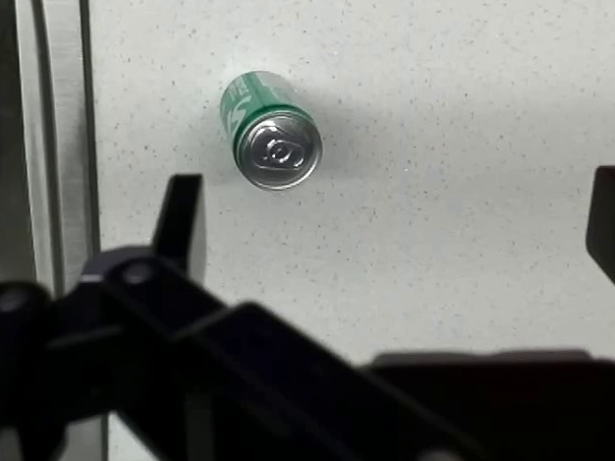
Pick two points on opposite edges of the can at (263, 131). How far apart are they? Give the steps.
Real span ≈ 5.0 cm
Edge pixels: (231, 148), (305, 111)
Span in pixels = sqrt((305 - 231)^2 + (148 - 111)^2) = 83 px
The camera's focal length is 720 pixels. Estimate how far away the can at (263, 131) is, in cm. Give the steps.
Depth = focal length * real span / span in pixels = 720 * 5.0 / 83 = 43.4 cm
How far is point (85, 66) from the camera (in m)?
0.515
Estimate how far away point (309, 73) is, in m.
0.545
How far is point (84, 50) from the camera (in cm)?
51.0
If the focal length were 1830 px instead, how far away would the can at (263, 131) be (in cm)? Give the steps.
Depth = focal length * real span / span in pixels = 1830 * 5.0 / 83 = 110.2 cm
